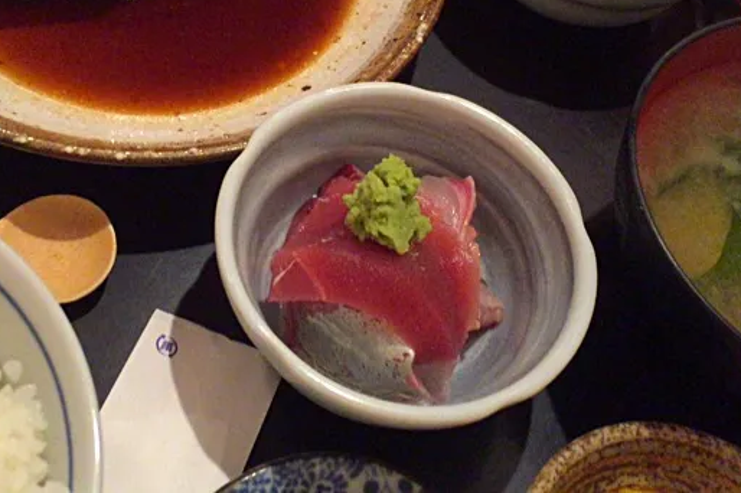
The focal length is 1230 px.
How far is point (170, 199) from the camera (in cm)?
37.9
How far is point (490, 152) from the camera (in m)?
0.36
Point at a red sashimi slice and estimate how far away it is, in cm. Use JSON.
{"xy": [392, 278], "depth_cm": 33.1}
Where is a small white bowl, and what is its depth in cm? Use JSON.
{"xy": [502, 218], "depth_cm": 36.2}
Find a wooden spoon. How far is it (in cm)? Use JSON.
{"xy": [62, 242], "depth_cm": 36.2}
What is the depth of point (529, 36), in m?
0.44
